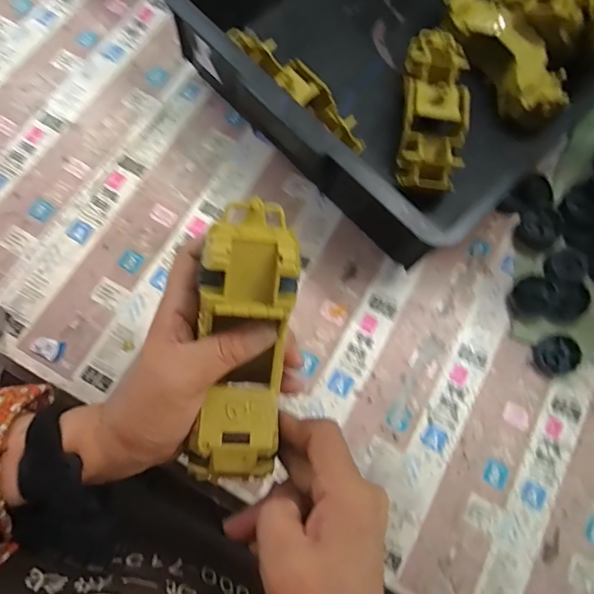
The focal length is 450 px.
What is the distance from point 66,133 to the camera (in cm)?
46.0

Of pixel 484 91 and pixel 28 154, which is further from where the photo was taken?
pixel 484 91

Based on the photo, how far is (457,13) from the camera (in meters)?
0.474

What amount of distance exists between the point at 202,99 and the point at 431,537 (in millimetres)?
473

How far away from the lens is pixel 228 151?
1.532 ft

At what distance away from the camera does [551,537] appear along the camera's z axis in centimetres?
38.9

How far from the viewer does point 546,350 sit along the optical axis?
0.426m

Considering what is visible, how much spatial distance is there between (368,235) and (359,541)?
0.289 metres

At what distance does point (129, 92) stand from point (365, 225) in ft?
0.943

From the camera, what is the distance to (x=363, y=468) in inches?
15.56

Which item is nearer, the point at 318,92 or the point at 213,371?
the point at 213,371

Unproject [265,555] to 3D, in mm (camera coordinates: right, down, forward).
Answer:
(-17, 137, 240)

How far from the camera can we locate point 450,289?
17.62 inches

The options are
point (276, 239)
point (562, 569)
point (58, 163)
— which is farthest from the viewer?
point (58, 163)

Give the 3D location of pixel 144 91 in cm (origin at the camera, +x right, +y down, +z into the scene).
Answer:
(-16.3, -21.9, 47.7)

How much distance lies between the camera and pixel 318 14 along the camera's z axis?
1.687 ft

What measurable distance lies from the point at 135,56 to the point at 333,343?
379mm

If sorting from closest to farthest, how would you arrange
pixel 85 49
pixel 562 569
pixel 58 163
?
pixel 562 569 < pixel 58 163 < pixel 85 49

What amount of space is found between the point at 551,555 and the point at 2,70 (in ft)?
2.317

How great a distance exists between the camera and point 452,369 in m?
0.425

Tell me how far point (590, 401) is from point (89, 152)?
545mm

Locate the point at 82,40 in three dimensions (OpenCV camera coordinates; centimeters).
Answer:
(-23.8, -28.5, 49.6)

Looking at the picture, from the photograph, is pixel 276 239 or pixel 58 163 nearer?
pixel 276 239
